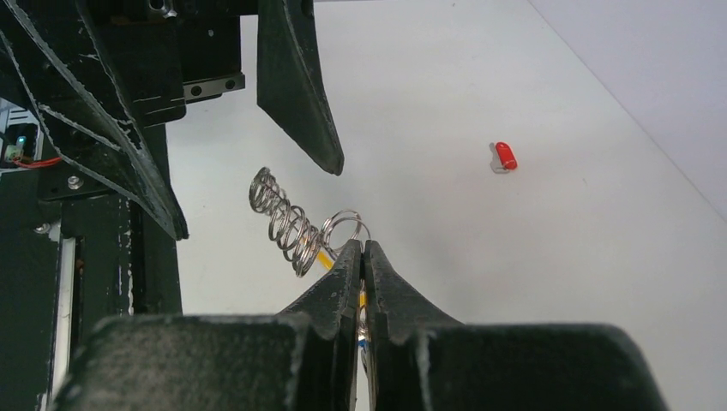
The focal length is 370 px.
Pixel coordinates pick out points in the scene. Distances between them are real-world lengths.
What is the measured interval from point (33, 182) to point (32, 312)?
141 millimetres

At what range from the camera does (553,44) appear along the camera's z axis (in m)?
0.679

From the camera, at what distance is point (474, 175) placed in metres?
0.483

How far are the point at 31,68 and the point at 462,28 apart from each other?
660mm

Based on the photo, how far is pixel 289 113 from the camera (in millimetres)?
193

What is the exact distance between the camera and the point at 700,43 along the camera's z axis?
50.3 cm

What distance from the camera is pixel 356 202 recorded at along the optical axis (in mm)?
432

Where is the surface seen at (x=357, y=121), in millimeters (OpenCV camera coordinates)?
(-12, -115, 502)

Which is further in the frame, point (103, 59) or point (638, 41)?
point (638, 41)

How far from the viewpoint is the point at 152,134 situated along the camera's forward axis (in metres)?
0.439

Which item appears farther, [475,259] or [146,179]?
[475,259]

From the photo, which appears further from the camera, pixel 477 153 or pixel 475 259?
pixel 477 153

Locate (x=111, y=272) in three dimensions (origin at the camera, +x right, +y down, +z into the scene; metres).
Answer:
(-0.241, 0.063, 0.346)

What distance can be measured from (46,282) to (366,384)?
38.5 cm

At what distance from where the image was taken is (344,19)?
62.0cm

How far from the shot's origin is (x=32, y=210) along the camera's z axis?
36.1cm

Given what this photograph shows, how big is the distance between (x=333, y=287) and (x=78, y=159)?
138 mm

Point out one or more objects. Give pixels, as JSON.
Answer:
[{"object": "hanging keyring", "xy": [291, 223]}]
